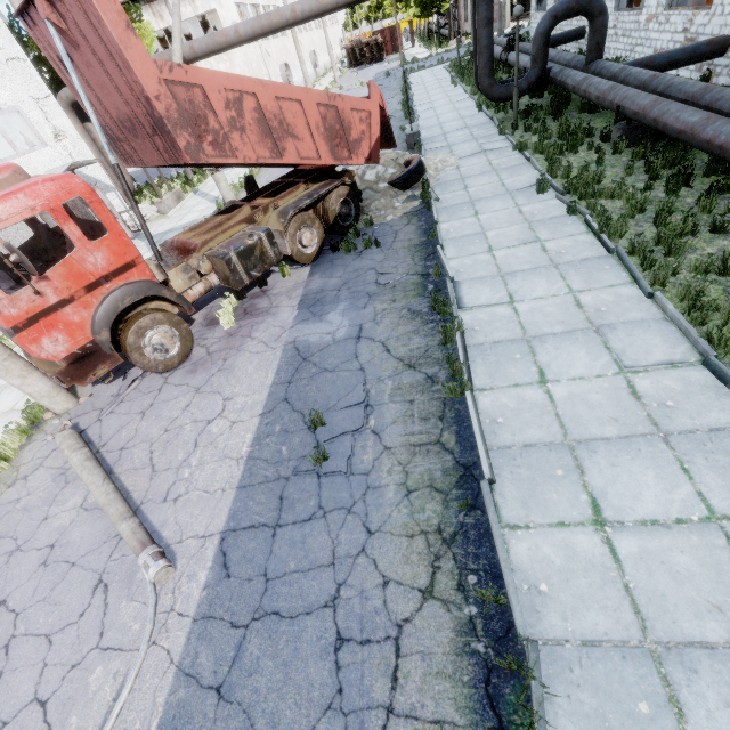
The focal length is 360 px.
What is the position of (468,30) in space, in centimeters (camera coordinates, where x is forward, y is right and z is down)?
(4750, 1343, -4357)

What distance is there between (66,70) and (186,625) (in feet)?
31.6

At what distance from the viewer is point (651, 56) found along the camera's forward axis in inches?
464

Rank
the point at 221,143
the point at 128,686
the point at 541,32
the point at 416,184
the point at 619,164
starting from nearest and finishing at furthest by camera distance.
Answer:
the point at 128,686
the point at 221,143
the point at 619,164
the point at 416,184
the point at 541,32

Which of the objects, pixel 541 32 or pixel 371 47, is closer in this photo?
pixel 541 32

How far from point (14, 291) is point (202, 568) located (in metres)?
5.32

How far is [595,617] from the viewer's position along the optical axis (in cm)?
324

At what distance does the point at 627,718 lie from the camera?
2783mm

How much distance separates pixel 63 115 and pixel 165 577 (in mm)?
18934

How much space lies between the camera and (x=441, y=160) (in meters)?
13.0

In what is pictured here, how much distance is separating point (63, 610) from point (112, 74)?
812 centimetres

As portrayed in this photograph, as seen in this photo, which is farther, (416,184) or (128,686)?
(416,184)

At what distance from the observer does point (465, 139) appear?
14.5 meters

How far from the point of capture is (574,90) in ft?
40.5

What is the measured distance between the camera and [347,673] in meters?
3.39

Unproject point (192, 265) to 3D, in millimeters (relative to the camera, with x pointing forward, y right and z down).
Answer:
(8008, -3791, -2190)

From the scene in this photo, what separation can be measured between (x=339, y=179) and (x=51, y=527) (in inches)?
369

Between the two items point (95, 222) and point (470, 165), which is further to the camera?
point (470, 165)

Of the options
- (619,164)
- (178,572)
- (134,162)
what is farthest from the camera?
(619,164)

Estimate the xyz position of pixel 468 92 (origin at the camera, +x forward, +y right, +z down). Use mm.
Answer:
(20531, 5806, -15302)

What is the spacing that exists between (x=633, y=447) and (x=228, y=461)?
5.40 metres

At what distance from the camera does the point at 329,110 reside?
8.59 metres

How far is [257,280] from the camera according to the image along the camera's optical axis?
9320 mm
